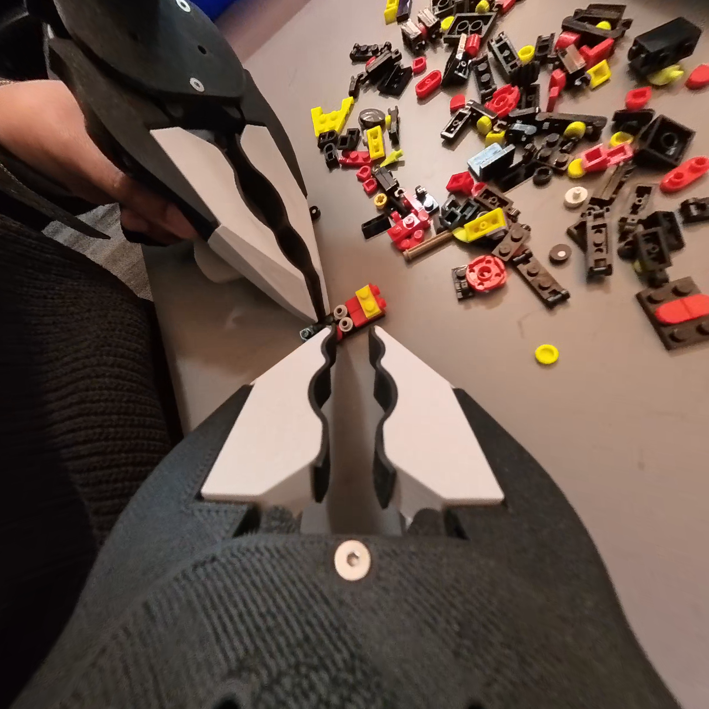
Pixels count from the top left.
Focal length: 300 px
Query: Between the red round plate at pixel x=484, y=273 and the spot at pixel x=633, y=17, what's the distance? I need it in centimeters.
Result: about 14.2 cm
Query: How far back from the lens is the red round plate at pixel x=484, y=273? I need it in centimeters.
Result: about 14.0 cm
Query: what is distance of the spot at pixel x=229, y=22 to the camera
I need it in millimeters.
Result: about 275 mm
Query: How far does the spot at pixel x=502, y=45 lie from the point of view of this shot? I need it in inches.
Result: about 6.3 in
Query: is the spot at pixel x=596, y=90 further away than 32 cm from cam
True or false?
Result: false
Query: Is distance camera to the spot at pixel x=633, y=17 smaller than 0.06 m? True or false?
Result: false
